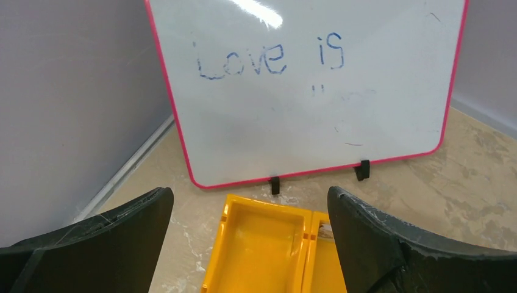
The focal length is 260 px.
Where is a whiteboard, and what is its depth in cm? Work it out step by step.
Location: (305, 91)
Endpoints: (169, 96), (450, 96)
Span in pixels = 450 - 169 = 281 px
Physical span ≈ 41.7 cm
Depth = focal length * physical span / span in pixels = 260 * 41.7 / 281 = 38.6 cm
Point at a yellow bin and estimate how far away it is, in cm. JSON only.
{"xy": [262, 245], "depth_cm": 41.5}
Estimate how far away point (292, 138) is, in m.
0.405
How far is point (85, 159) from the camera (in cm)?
41.0
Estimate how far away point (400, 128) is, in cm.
41.1
